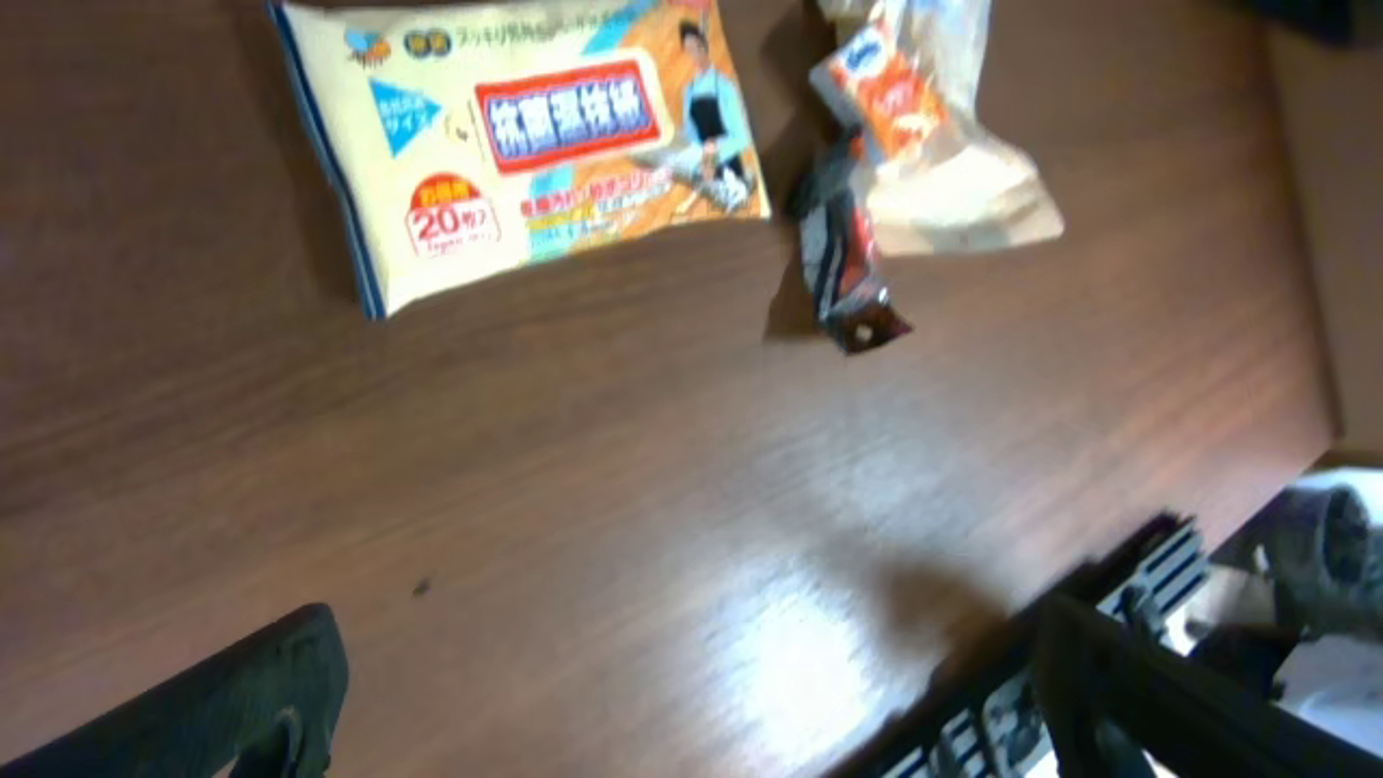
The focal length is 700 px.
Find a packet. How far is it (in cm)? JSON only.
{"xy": [530, 126], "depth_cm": 33.4}
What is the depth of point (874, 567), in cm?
45.7
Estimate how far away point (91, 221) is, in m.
0.28
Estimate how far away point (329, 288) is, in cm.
31.4
